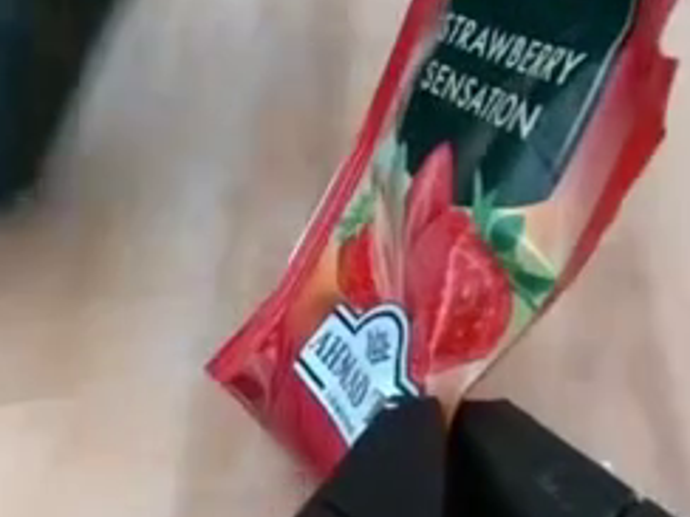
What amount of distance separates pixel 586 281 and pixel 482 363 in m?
0.04

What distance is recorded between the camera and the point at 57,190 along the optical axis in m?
0.18

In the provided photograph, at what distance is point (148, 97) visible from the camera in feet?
0.64

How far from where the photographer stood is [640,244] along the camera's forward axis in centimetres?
14.6

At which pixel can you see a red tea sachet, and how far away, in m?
(470,173), 0.117 m

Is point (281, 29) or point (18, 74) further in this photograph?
point (281, 29)

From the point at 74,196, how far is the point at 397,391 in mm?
96

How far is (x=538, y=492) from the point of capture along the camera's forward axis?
0.255 feet

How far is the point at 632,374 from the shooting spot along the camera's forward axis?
0.13 m

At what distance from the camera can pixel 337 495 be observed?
77 millimetres

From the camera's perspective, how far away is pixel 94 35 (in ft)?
0.56

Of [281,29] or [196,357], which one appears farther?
[281,29]

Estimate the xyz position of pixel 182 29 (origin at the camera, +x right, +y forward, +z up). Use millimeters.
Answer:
(-36, 209, 51)

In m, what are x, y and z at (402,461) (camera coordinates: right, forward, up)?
(0.005, 0.085, -0.019)

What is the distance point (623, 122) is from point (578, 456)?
0.04 m

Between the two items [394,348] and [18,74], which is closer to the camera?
[394,348]

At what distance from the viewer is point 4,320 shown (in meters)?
0.17
